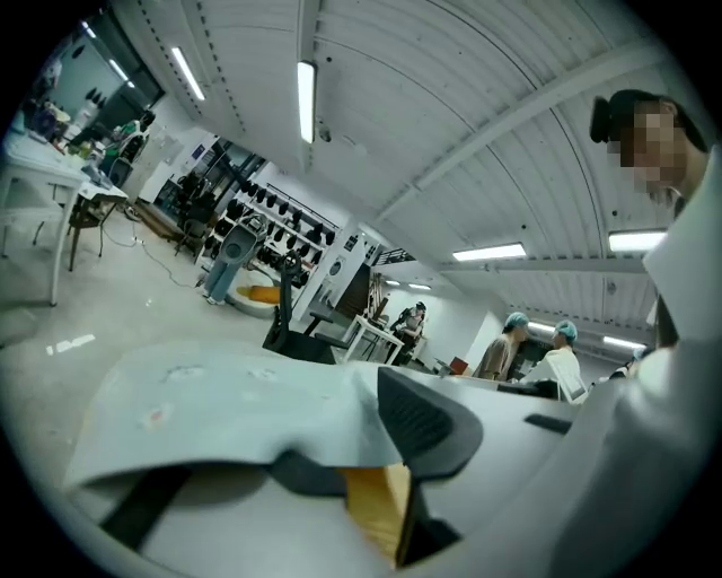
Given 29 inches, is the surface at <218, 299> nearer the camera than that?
No.
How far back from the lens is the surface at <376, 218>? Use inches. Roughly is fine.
145 inches.
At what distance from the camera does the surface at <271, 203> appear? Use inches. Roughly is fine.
102 inches.
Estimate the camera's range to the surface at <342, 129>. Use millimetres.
1894 millimetres.
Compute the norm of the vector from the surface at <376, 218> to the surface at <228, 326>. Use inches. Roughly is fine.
134 inches.
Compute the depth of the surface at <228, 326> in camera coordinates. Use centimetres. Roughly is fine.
159 centimetres.
